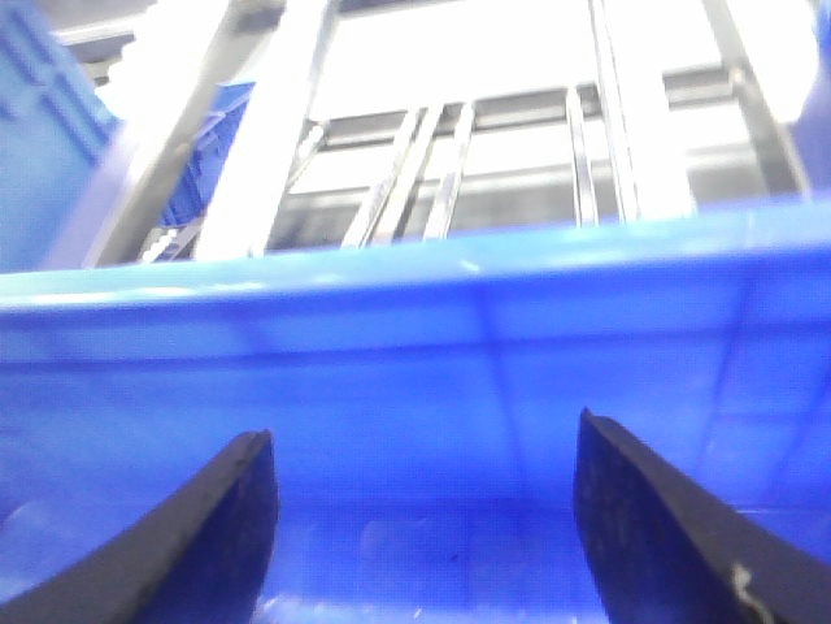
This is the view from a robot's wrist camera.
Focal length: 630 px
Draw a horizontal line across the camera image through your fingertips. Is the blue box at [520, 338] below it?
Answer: no
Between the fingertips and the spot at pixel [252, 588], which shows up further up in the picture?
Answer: the fingertips
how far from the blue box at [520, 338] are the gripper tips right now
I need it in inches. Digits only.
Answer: 2.8
